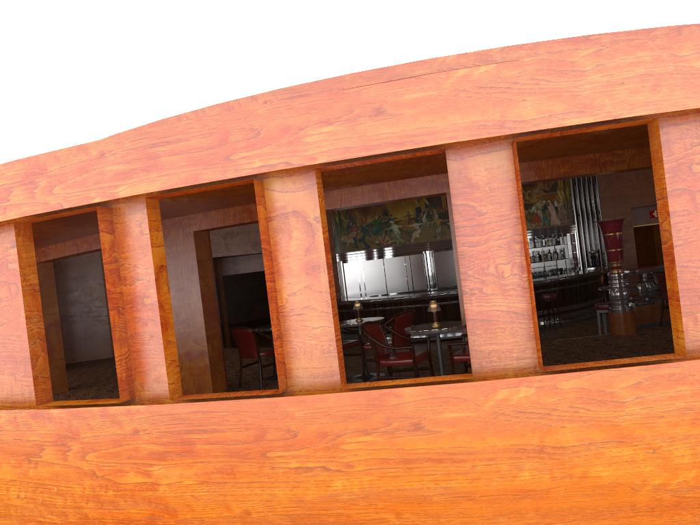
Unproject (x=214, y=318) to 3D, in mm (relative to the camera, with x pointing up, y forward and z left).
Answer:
(-588, 7434, 1664)

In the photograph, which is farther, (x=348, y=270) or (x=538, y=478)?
(x=348, y=270)

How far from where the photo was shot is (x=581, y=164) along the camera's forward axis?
20.4ft

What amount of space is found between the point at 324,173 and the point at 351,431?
96.9 inches

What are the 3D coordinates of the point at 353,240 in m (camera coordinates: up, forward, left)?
(0.78, 15.81, -0.08)

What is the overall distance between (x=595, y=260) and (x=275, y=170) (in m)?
13.3

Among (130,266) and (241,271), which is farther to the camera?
(241,271)

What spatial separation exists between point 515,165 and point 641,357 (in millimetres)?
1422

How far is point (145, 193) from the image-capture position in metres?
4.44

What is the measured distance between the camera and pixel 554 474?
12.0 feet

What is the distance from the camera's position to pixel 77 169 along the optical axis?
14.3ft

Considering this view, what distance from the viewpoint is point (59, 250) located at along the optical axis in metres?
8.75

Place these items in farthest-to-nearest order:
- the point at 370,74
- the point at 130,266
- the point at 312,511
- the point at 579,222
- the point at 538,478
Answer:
the point at 579,222 → the point at 370,74 → the point at 130,266 → the point at 312,511 → the point at 538,478

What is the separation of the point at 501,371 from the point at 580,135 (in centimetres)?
232

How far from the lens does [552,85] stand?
3.61 m

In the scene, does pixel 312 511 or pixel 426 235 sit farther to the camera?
pixel 426 235

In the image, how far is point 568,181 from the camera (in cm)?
1578

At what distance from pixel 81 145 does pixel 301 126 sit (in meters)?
1.69

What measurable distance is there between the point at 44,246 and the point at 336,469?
6.90 meters

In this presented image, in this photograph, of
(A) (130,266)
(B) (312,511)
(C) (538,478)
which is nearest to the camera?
(C) (538,478)

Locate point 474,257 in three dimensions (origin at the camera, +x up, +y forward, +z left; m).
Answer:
(0.09, 3.90, -0.80)

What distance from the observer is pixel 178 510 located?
165 inches

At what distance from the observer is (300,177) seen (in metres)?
4.11
